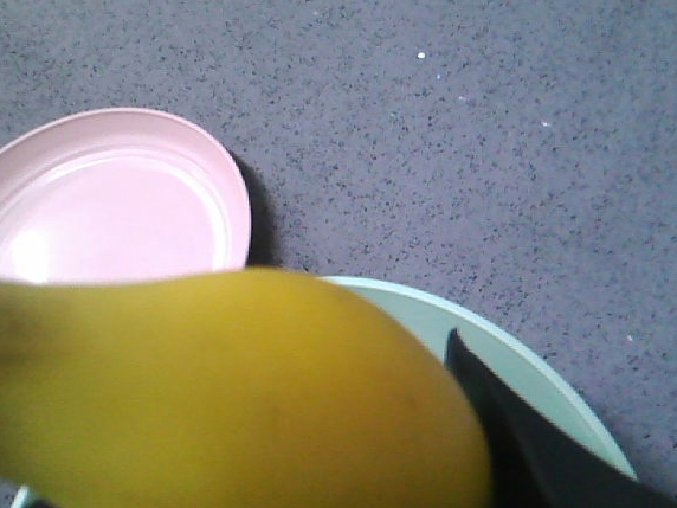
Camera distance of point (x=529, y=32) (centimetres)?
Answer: 38.2 centimetres
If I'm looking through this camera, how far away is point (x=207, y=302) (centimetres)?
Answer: 6.8 centimetres
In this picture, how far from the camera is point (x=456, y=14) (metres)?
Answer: 0.398 metres
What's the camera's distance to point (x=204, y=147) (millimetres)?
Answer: 340 millimetres
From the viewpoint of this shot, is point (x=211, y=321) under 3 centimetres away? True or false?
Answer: false
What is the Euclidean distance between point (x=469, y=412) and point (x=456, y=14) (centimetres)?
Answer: 36.8 centimetres
